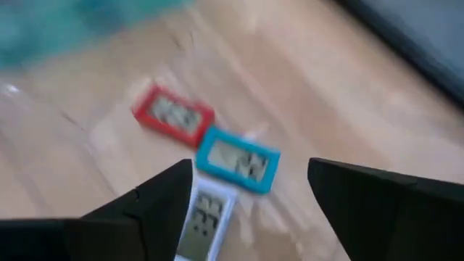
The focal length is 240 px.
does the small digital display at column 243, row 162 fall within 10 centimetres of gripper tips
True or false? True
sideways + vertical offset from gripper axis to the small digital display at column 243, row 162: Left by 0.1 centimetres, down by 3.6 centimetres
